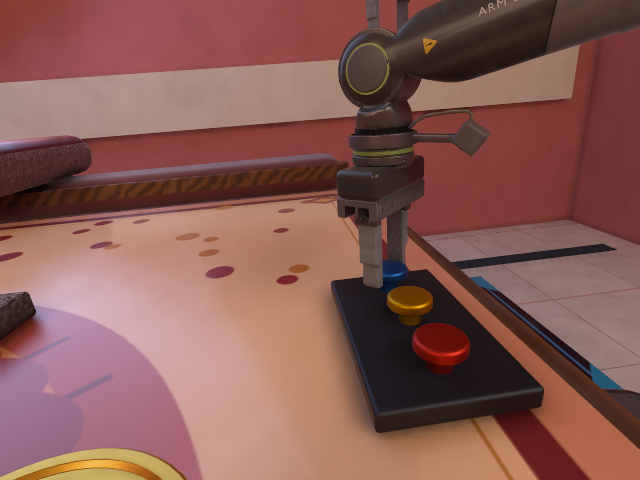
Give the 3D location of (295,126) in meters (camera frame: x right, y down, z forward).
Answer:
(-0.169, -0.782, 2.458)

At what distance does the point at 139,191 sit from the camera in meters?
1.172

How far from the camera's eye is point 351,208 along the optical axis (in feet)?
1.203

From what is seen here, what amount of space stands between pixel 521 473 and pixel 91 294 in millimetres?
546

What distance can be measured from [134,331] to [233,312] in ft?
0.371

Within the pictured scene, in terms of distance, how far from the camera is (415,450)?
0.246 m

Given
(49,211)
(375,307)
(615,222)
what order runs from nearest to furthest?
(375,307) < (49,211) < (615,222)

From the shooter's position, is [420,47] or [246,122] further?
[246,122]

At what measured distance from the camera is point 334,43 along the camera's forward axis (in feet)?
7.602

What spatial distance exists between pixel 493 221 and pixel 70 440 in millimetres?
3067

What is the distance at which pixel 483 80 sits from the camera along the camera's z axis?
243.7 cm

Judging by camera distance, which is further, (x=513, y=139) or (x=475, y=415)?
(x=513, y=139)

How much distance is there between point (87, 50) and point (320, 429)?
2.701 metres

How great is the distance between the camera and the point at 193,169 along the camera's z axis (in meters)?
1.213

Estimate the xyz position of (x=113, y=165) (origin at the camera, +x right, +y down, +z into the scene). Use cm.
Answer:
(-139.0, -50.2, 240.3)

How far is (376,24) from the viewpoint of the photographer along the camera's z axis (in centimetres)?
68.3

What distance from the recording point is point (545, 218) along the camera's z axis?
2.927 meters

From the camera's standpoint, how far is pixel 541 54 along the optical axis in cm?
27.5

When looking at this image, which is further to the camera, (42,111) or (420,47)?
(42,111)

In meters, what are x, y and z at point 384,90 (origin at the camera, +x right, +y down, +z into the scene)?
(0.058, -0.133, 0.318)

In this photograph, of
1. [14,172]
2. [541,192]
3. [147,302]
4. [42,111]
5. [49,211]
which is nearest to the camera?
[147,302]

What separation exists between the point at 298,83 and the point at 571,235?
2.243 m

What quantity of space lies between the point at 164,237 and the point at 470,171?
2512 millimetres
